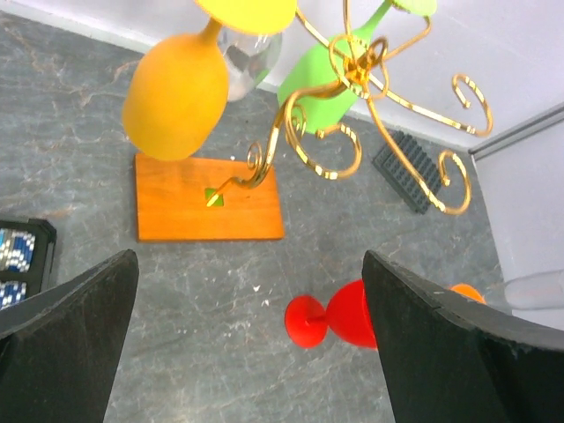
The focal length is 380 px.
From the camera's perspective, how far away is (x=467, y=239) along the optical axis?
2.719 ft

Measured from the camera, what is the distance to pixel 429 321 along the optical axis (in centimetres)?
9.6

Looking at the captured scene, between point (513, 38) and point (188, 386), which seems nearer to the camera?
point (188, 386)

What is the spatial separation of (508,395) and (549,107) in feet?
3.143

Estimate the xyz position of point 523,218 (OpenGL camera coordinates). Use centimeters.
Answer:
(53.5, -1.7, -87.5)

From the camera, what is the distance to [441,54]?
0.670 metres

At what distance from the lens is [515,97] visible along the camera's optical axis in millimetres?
794

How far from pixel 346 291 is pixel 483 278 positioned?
19.60 inches

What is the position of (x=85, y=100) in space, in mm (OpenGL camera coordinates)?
(-269, 151, -501)

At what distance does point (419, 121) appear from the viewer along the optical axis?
2.770 feet

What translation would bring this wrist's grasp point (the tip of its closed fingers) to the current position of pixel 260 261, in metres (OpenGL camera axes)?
(-0.021, -0.054, -0.409)

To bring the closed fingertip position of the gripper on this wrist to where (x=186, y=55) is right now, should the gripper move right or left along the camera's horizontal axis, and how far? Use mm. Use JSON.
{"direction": "left", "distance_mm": 55}

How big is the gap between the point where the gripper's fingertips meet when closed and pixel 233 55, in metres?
0.268

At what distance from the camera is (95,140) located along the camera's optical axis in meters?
0.490

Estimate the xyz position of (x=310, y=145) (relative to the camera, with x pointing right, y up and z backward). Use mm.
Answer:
(50, 117, -686)

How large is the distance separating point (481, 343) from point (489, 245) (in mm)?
893

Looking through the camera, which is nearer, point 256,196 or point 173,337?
point 173,337

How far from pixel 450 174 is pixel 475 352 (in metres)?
0.883

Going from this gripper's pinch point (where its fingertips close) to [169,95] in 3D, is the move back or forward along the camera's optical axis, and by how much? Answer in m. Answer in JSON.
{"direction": "forward", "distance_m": 0.123}

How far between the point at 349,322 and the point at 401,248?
323 mm

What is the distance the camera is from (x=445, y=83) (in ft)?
2.430

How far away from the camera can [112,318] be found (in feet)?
0.383

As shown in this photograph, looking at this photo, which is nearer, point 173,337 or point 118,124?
point 173,337

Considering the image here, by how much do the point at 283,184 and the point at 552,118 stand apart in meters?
0.627

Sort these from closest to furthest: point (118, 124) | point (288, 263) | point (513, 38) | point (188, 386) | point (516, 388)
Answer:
point (516, 388), point (188, 386), point (118, 124), point (288, 263), point (513, 38)

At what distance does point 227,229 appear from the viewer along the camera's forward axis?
525 millimetres

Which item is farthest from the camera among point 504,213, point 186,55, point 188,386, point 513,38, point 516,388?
point 504,213
